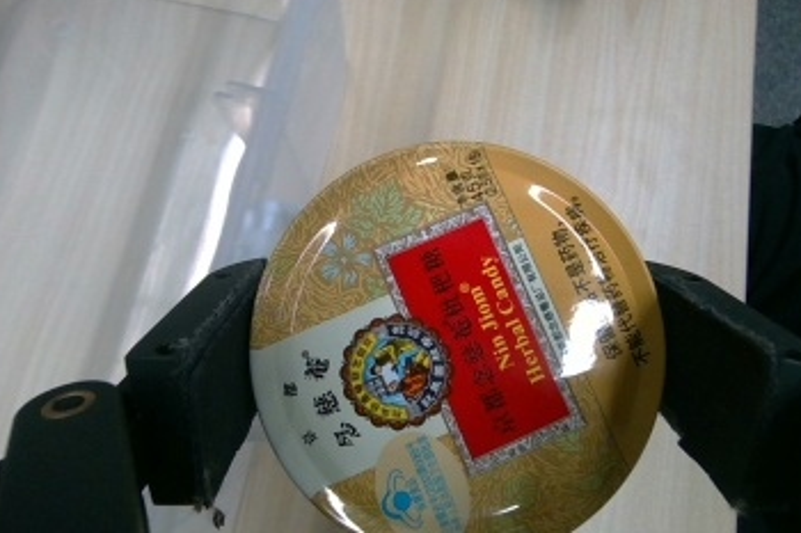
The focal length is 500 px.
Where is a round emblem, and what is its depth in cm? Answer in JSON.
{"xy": [397, 371], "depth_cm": 7.8}
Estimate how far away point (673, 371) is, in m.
0.083
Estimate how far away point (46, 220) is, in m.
0.232
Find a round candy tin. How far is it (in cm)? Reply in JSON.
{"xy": [456, 355], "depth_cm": 7.8}
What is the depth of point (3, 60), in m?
0.248
